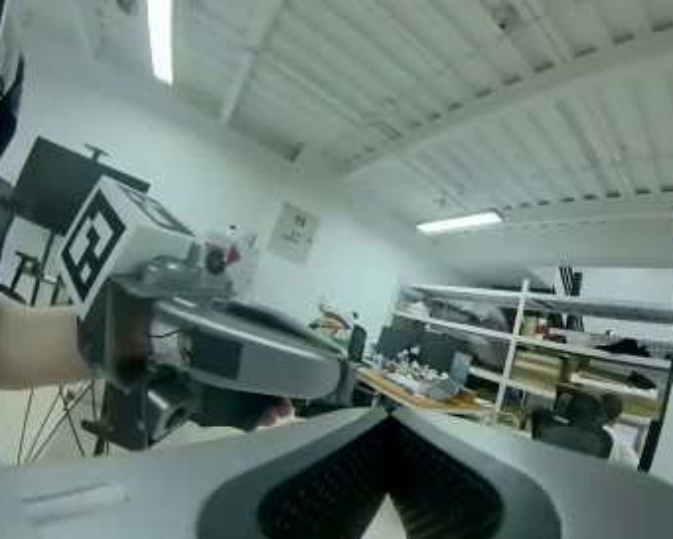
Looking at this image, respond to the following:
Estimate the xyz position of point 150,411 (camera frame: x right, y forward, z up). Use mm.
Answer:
(-115, 163, -86)

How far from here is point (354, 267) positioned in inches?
142.35

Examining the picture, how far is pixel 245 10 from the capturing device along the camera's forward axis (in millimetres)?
1667

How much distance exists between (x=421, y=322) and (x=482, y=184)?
195.0 centimetres

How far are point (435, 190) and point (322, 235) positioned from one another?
1.410 meters

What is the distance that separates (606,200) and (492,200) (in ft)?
3.991

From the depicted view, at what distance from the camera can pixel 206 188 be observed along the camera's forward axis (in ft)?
9.732

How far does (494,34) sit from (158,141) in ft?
10.051

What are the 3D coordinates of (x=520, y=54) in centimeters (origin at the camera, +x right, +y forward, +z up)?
(101.8, 127.9, 126.7)

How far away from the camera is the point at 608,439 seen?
2.804 ft

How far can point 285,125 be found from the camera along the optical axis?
3071mm

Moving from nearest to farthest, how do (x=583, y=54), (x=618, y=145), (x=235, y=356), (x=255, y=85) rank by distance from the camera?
(x=235, y=356)
(x=583, y=54)
(x=618, y=145)
(x=255, y=85)

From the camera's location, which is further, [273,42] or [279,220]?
[279,220]

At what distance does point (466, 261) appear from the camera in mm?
3937

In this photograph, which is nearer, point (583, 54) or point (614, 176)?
point (583, 54)

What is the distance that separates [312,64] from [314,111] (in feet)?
2.017

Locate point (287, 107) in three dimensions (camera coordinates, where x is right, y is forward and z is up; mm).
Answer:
(-524, 2739, 1584)

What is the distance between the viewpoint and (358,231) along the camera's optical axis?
11.916 feet

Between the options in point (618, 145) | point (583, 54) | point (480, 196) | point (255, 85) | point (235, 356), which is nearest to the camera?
point (235, 356)

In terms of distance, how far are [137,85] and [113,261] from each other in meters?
3.646

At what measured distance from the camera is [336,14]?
60.64 inches

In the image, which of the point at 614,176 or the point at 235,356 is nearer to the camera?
the point at 235,356

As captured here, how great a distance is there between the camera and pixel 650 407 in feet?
4.037
